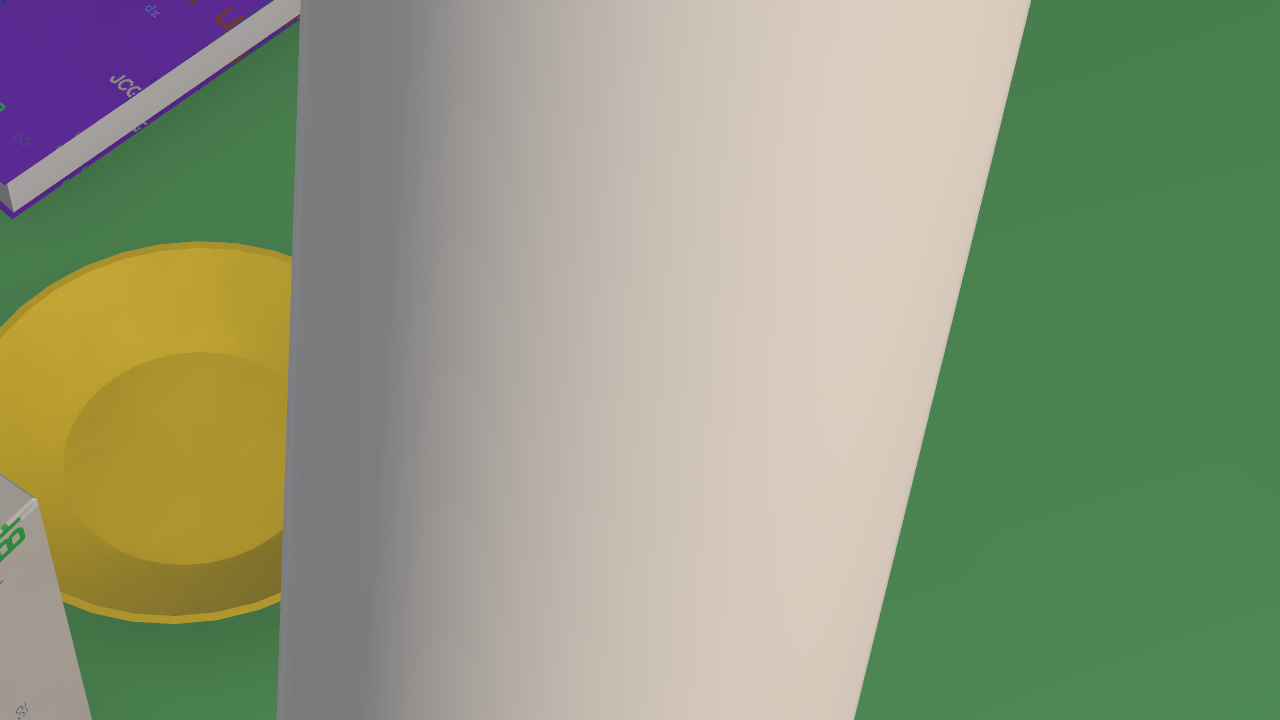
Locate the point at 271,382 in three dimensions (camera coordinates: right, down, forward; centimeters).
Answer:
(-12.8, 0.8, 102.9)

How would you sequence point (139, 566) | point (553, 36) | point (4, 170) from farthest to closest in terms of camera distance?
point (4, 170)
point (139, 566)
point (553, 36)

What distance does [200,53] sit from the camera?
110.2 cm

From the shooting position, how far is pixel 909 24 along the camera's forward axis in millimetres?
303

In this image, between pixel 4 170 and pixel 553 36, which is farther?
pixel 4 170

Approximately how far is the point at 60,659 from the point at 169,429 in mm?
162

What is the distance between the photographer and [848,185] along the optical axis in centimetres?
31.7

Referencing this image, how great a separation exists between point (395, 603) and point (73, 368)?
676 mm

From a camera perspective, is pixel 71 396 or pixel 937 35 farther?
pixel 71 396

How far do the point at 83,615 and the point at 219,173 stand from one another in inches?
7.56

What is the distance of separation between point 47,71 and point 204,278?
113 millimetres

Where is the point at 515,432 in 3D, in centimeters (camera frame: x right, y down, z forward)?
(-1.4, 0.8, 33.9)

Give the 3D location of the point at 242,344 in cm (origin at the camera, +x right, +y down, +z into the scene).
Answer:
(-13.9, -0.5, 103.6)

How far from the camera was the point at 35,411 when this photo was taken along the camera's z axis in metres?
1.01

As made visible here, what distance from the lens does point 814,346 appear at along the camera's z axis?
33.3cm

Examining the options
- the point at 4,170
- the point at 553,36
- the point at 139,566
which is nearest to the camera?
the point at 553,36

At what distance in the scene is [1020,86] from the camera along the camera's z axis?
3.691 ft

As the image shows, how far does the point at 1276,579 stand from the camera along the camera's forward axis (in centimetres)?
99.8

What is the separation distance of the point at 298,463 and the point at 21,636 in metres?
0.48

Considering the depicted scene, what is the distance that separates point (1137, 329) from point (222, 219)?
333 mm

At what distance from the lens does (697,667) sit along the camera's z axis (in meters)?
0.37

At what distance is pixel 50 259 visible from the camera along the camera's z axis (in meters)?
1.06
